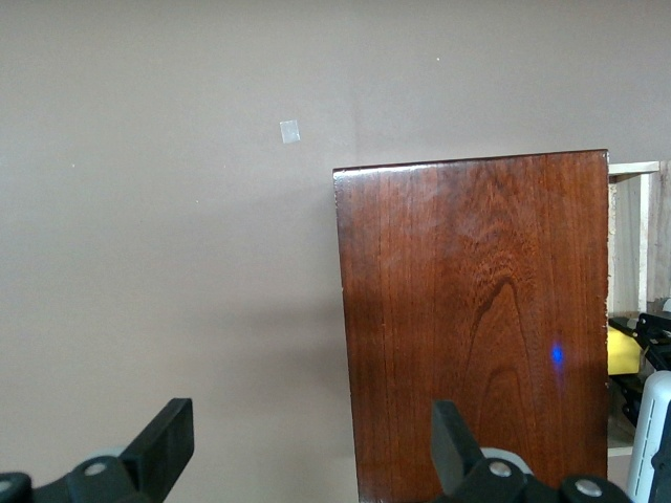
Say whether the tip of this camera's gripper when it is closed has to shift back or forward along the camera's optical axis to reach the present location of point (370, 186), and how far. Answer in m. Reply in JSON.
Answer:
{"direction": "forward", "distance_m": 0.212}

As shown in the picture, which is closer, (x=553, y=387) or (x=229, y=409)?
(x=553, y=387)

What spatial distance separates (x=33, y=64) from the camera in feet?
1.841

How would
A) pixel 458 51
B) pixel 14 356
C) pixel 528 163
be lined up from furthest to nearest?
pixel 14 356
pixel 458 51
pixel 528 163

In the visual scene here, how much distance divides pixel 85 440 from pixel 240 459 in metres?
0.243

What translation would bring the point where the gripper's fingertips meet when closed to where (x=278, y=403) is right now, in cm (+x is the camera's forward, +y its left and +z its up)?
(45.7, 8.2, -16.5)

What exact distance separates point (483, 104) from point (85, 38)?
56.2 cm

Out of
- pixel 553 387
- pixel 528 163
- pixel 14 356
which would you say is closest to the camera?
pixel 528 163

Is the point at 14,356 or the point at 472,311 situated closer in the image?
the point at 472,311

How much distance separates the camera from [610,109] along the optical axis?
570 mm

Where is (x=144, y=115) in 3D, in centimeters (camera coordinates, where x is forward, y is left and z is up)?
(57.0, 27.5, 19.8)

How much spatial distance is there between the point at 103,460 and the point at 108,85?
0.601 metres

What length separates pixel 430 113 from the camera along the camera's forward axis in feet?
1.874

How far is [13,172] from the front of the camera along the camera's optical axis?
579mm

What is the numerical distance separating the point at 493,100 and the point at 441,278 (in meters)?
0.325

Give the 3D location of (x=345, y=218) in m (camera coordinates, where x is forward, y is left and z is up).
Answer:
(0.379, -0.006, 0.035)

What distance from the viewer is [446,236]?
0.382 meters

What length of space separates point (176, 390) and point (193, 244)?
8.92 inches

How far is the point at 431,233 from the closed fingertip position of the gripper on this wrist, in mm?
252

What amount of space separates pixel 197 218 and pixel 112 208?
0.124 metres

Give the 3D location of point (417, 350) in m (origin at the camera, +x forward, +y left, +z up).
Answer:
(0.395, -0.077, -0.092)

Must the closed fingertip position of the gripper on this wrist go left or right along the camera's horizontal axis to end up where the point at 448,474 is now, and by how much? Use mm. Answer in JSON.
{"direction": "right", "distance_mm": 44}

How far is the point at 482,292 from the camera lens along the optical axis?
38.9cm

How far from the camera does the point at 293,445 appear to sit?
2.064ft

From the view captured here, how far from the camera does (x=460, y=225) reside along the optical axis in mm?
381

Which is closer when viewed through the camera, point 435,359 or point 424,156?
point 435,359

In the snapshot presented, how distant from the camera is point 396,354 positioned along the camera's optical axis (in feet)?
1.296
